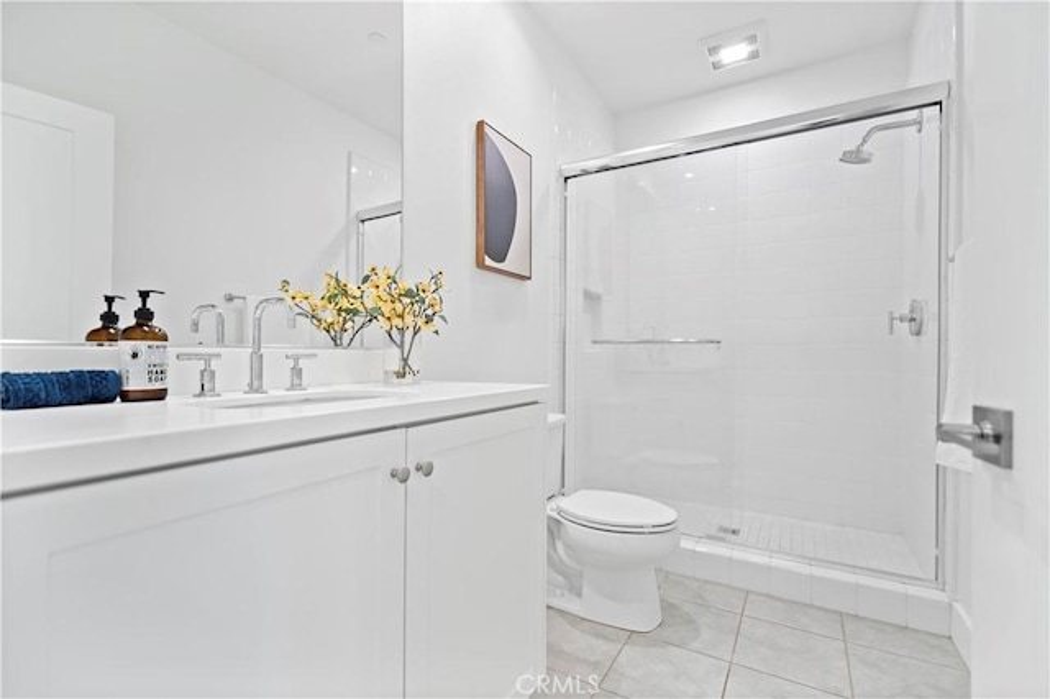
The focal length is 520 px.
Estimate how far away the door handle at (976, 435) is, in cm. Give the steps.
Edge pixels: (936, 437), (1013, 437)
Physical span ≈ 8.7 cm
Span in the image = 1013 − 936 = 77 px
Distance = focal length × physical span / span in the image = 520 × 8.7 / 77 = 58.8 cm
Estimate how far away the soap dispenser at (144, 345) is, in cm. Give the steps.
Edge pixels: (144, 289), (143, 401)
Physical span ≈ 21.0 cm
Span in the image = √((144 − 143)² + (401 − 289)²) = 112 px
Distance = focal length × physical span / span in the image = 520 × 21.0 / 112 = 97.5 cm
